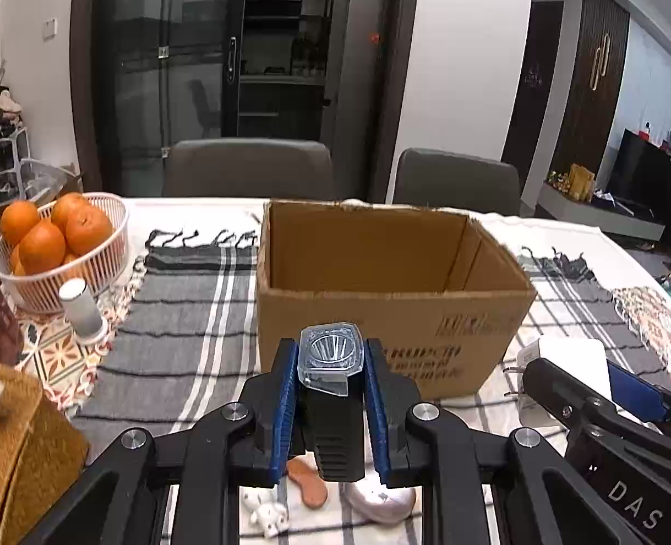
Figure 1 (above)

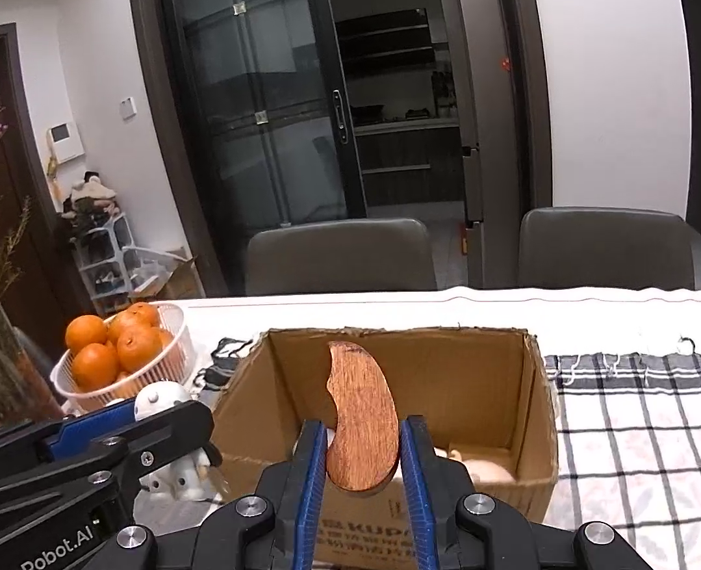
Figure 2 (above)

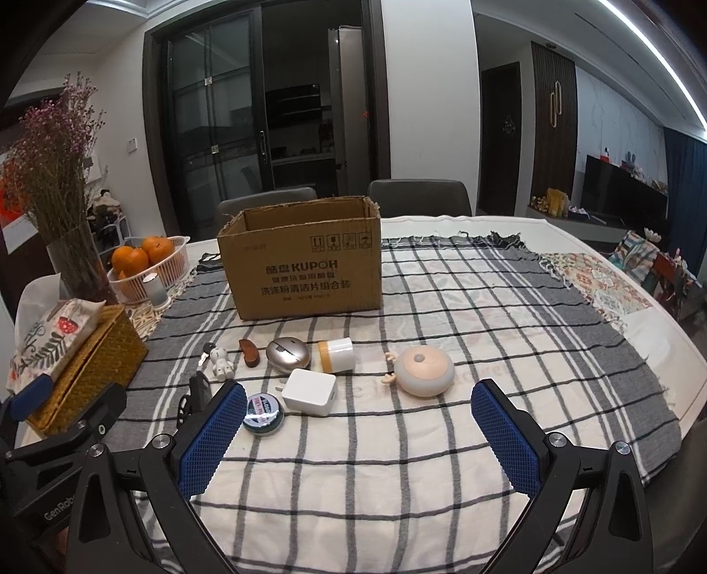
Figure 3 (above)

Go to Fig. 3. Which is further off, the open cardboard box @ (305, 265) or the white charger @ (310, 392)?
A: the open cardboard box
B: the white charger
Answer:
A
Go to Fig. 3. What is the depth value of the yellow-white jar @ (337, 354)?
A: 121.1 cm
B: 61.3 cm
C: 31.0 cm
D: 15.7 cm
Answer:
C
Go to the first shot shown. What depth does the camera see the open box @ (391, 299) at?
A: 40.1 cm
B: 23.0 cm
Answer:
B
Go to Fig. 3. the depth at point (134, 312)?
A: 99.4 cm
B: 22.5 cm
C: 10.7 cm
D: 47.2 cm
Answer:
D
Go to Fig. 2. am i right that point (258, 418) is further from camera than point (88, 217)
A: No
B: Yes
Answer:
A
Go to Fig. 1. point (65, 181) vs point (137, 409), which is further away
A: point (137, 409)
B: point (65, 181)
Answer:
B
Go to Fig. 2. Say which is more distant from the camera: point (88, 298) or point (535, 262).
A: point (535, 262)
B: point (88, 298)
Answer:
B
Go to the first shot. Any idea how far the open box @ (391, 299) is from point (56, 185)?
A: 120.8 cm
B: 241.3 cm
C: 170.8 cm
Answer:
C
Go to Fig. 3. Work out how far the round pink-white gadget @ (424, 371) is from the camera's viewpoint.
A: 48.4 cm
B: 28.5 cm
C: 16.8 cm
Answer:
B
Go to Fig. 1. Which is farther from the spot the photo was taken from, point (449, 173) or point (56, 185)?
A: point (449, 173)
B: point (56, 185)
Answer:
B
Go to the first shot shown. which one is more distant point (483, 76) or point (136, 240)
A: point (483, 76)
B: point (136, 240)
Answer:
A
